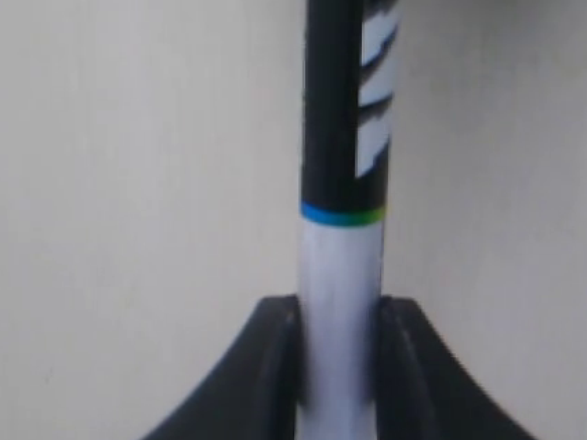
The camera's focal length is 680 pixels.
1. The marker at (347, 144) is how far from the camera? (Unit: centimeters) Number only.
10.0
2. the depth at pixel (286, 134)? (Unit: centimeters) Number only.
16.5
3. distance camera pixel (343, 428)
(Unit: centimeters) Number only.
11.8
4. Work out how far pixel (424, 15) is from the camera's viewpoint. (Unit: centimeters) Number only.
14.2
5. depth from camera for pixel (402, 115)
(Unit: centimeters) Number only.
15.0
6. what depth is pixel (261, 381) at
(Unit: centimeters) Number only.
8.9
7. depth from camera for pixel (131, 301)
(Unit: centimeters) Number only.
20.2
